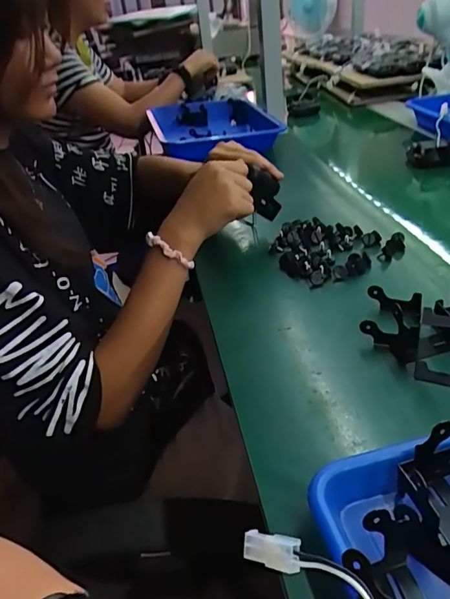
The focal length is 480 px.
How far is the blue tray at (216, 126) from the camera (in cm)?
108.1
